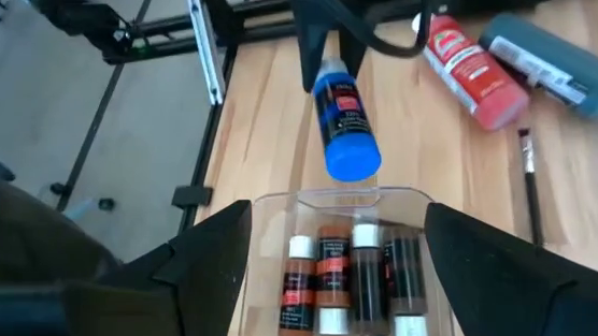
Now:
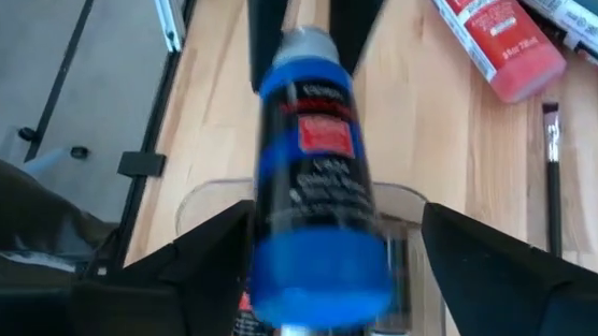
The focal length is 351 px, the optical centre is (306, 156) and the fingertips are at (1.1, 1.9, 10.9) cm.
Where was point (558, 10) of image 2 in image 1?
[519, 59]
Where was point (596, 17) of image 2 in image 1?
[546, 63]
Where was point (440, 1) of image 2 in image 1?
[430, 57]
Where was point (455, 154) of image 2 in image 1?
[452, 172]
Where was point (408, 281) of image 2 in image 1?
[421, 273]
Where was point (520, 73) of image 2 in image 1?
[494, 106]
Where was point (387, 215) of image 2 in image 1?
[394, 222]
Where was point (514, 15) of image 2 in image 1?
[486, 64]
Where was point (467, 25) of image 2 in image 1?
[452, 73]
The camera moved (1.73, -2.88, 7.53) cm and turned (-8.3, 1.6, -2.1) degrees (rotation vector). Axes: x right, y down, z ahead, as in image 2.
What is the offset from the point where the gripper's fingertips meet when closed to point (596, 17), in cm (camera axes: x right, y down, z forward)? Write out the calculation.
Match in image 1: (546, 63)
Lens distortion: small
Corrected for the turn = (546, 63) rotated by (8.3, -1.6, 2.1) degrees = (547, 18)
Shift in x = 547 - 596 = -49 px
Pixels from centre = 547 - 306 = 241 px
Depth = (focal length × move right - pixels from centre × move ahead) / shift = (351 × 1.73 - 241 × 7.53) / (-49) = (607.23 - 1814.73) / (-49) = -1207.5 / (-49) = 24.6 cm
Right of the camera ≈ 20.5 cm
Down from the camera ≈ -9.8 cm
Offset = (right, down, depth) - fingertips = (20.5, -9.8, 24.6) - (1.1, 1.9, 10.9) = (19.4, -11.7, 13.7) cm
Would the fingertips close on that exact spot? no
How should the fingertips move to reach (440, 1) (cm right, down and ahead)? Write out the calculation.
Match in image 1: (430, 57)
Lens distortion: small, but the parallax is too slight for a reliable depth
Estimated depth ≈ 30.1 cm
Right of the camera ≈ 11.6 cm
Down from the camera ≈ -13.4 cm
Offset = (right, down, depth) - fingertips = (11.6, -13.4, 30.1) - (1.1, 1.9, 10.9) = (10.5, -15.3, 19.2) cm
Would the fingertips close on that exact spot? no
